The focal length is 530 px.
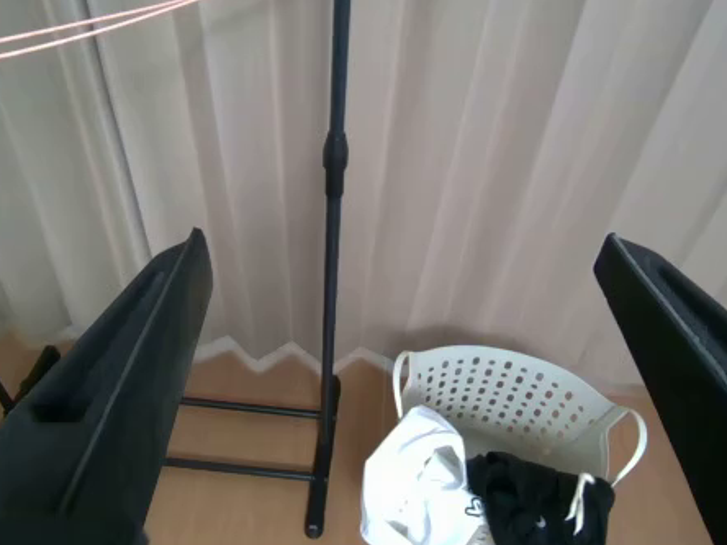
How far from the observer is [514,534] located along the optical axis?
2.770ft

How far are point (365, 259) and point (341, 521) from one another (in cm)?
59.4

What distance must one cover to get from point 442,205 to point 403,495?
555 millimetres

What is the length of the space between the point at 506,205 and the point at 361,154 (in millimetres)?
316

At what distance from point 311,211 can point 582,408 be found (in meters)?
0.705

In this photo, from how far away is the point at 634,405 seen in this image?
147.6 centimetres

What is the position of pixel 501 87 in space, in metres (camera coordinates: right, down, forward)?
(0.240, -0.320, 0.924)

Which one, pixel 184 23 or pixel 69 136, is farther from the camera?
pixel 69 136

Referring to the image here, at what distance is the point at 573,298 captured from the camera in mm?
1280

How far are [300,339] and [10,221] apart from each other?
2.432ft

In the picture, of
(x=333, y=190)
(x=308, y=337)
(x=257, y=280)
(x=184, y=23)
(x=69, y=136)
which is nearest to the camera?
(x=333, y=190)

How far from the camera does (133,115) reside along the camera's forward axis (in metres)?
0.962

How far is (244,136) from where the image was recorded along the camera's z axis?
1011 mm

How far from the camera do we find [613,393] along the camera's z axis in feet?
4.927

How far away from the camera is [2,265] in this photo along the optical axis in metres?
1.254

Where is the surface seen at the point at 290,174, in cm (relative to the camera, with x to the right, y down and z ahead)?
(-15.0, -20.3, 110.6)

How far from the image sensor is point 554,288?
1.258m

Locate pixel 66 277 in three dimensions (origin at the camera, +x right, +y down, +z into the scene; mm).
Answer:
(-689, 12, 1233)

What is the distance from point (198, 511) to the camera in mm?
1167

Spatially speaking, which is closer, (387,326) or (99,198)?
(99,198)

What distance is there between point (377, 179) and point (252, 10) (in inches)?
15.69

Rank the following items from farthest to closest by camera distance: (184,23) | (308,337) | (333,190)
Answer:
(308,337) > (184,23) > (333,190)

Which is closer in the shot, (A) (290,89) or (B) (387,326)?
(A) (290,89)
